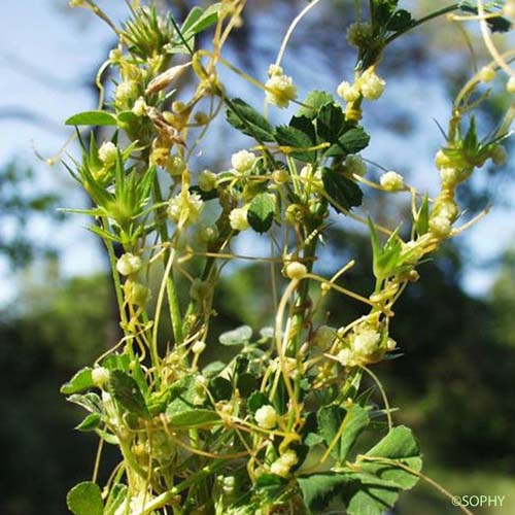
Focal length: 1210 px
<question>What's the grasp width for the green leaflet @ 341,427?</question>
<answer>1 centimeter</answer>
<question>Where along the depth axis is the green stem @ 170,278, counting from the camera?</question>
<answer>30 centimeters</answer>
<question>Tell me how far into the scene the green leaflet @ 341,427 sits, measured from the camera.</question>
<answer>27 centimeters</answer>
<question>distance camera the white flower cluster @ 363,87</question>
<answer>28 centimeters</answer>
